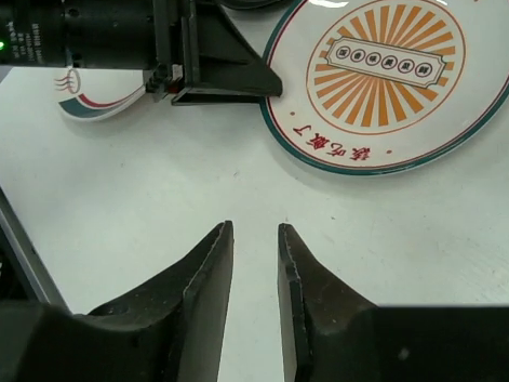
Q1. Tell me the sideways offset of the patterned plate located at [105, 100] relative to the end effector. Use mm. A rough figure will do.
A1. Left 185 mm

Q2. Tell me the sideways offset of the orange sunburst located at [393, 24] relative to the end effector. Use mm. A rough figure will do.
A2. Right 103 mm

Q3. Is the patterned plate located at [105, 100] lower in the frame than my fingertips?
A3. No

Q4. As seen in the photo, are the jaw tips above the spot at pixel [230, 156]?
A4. No

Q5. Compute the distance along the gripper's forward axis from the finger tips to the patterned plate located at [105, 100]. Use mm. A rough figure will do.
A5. 295 mm

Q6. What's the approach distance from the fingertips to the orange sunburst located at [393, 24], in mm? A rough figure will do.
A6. 238 mm

